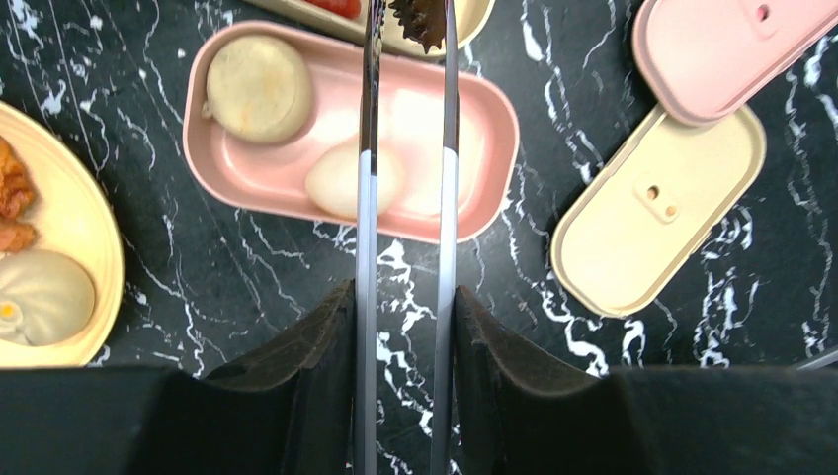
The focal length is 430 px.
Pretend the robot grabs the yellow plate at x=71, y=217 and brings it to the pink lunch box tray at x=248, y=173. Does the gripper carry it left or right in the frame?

right

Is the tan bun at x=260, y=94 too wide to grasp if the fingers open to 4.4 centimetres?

yep

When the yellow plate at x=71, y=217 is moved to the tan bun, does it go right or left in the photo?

right

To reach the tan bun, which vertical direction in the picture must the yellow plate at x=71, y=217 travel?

up

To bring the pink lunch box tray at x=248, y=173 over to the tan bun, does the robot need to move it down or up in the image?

up

